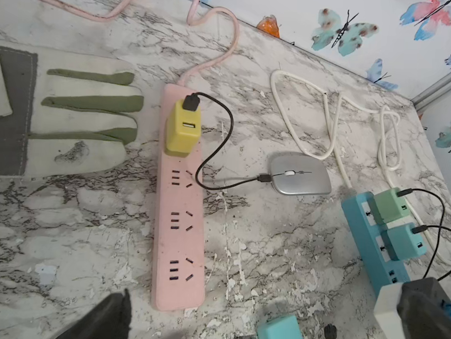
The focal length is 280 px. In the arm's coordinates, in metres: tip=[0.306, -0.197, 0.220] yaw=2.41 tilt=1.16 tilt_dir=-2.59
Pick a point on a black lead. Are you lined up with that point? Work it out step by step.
Black lead: pixel (261, 178)
Spot straight below the gripper: (131, 332)
Offset right in the image: about 0.124 m
Offset up in the image: about 0.167 m
Image right, in the arm's axes = (cos(yaw), sin(yaw)) = (cos(2.41), sin(2.41)) = (-0.744, 0.668)
Image up, in the arm's axes = (-sin(yaw), cos(yaw)) = (-0.668, -0.744)
Move = offset right * image right + offset up * image up = 0.124 * (-0.744, 0.668) + 0.167 * (-0.668, -0.744) = (-0.204, -0.041) m
New position = tip + move = (0.306, -0.197) + (-0.204, -0.041) = (0.102, -0.238) m
Length of the move = sqrt((-0.204)^2 + (-0.041)^2) = 0.208 m
Lined up (within 0.02 m)? 0.208 >= 0.02, so no
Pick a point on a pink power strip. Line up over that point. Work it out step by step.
Pink power strip: pixel (178, 228)
Spot straight below the gripper: (131, 332)
Offset right in the image: about 0.018 m
Offset up in the image: about 0.080 m
Image right, in the arm's axes = (cos(yaw), sin(yaw)) = (cos(2.41), sin(2.41)) = (-0.744, 0.668)
Image up, in the arm's axes = (-sin(yaw), cos(yaw)) = (-0.668, -0.744)
Move = offset right * image right + offset up * image up = 0.018 * (-0.744, 0.668) + 0.080 * (-0.668, -0.744) = (-0.067, -0.047) m
New position = tip + move = (0.306, -0.197) + (-0.067, -0.047) = (0.239, -0.244) m
Length of the move = sqrt((-0.067)^2 + (-0.047)^2) = 0.082 m
Already lined up (within 0.02 m)? 0.082 >= 0.02, so no
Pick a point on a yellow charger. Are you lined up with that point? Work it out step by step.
Yellow charger: pixel (182, 129)
Spot straight below the gripper: (131, 332)
Offset right in the image: about -0.006 m, ignoring height (the point only appears right of the landing spot because of the viewpoint)
Offset up in the image: about 0.150 m
Image right, in the arm's axes = (cos(yaw), sin(yaw)) = (cos(2.41), sin(2.41)) = (-0.744, 0.668)
Image up, in the arm's axes = (-sin(yaw), cos(yaw)) = (-0.668, -0.744)
Move = offset right * image right + offset up * image up = -0.006 * (-0.744, 0.668) + 0.150 * (-0.668, -0.744) = (-0.096, -0.116) m
New position = tip + move = (0.306, -0.197) + (-0.096, -0.116) = (0.210, -0.313) m
Length of the move = sqrt((-0.096)^2 + (-0.116)^2) = 0.151 m
Lined up (within 0.02 m)? 0.151 >= 0.02, so no
